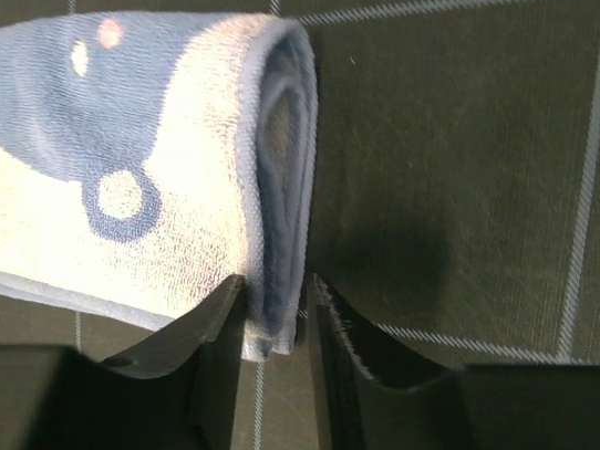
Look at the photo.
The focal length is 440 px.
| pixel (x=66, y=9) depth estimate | 20.7 centimeters |
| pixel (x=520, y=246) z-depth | 13.6 centimeters |
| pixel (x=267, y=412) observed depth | 17.8 centimeters |
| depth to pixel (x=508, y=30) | 13.4 centimeters |
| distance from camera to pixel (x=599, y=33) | 12.5 centimeters |
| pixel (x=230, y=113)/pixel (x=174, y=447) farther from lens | pixel (x=230, y=113) |
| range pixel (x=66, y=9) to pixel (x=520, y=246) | 22.4 centimeters |
